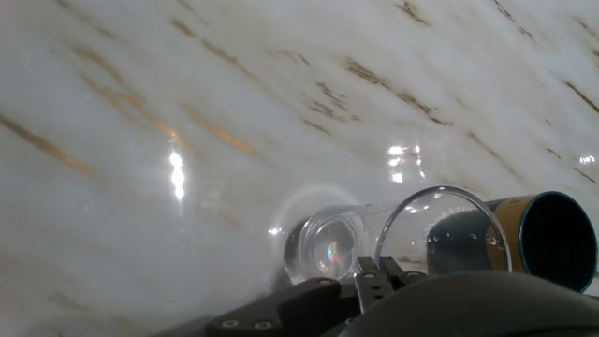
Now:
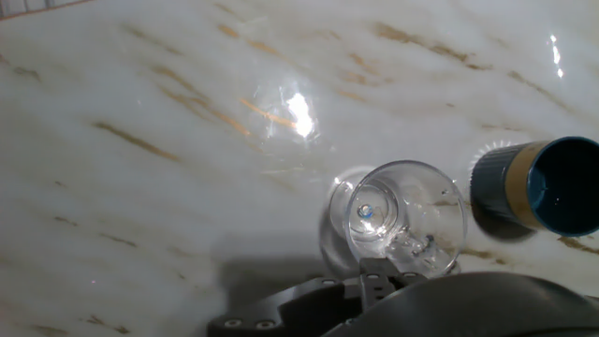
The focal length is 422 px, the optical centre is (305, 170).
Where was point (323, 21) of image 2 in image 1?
[292, 41]
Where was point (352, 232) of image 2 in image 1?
hidden
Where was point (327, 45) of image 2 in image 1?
[294, 67]
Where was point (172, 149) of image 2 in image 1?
[81, 154]
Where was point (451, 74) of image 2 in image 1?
[416, 123]
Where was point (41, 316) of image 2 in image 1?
out of view
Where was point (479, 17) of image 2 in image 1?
[442, 74]
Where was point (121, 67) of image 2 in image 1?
[30, 38]
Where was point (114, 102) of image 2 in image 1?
[9, 79]
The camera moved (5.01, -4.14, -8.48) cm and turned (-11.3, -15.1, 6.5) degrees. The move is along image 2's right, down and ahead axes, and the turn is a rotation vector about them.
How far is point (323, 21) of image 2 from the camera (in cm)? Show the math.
In image 1: (292, 41)
Lens distortion: small
Without the rotation = (292, 41) rotated by (11.3, 15.1, -6.5) degrees = (387, -66)
Disparity in y = -66 − 21 = -87 px
Pixels from centre = -66 − 170 = -236 px
Depth = (focal length × move down − pixels from centre × move ahead) ÷ disparity = (422 × (-4.14) − (-236) × (-8.48)) ÷ (-87) = (-1747.08 − 2001.28) ÷ (-87) = -3748.36 ÷ (-87) = 43.1 cm
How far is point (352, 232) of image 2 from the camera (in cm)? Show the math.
In image 1: hidden, so can't triangulate
Depth by eye ≈ 43.7 cm
